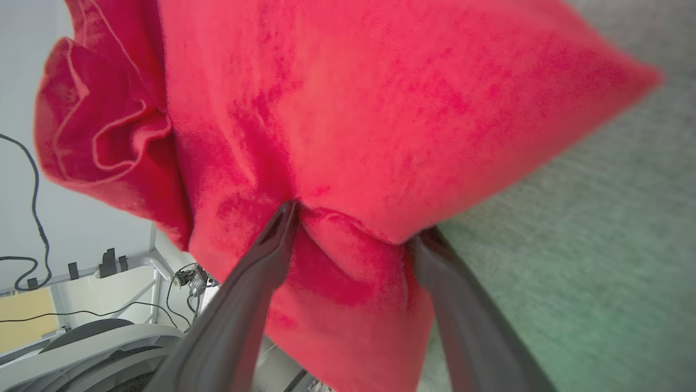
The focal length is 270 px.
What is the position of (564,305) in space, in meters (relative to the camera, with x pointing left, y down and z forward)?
(-0.061, 0.031, 0.071)

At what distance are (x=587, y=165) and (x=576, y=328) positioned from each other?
44mm

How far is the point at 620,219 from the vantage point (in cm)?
6.1

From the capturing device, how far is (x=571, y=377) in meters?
0.073

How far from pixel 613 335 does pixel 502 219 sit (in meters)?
0.039

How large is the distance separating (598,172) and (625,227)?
1.4cm

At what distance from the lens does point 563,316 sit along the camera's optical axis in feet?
0.235

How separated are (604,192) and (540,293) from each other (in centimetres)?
3.3

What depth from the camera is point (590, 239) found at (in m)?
0.066

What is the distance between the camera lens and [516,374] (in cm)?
5.2

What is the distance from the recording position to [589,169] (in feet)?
0.209

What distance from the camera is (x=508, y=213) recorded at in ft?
0.256

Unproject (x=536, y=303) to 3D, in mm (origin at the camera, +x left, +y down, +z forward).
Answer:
(-56, 33, 76)

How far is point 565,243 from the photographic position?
0.070 metres

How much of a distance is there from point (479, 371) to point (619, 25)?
0.079 meters

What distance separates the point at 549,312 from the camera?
0.074 m

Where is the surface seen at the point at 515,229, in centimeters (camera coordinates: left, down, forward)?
(-5.0, 1.1, 7.8)
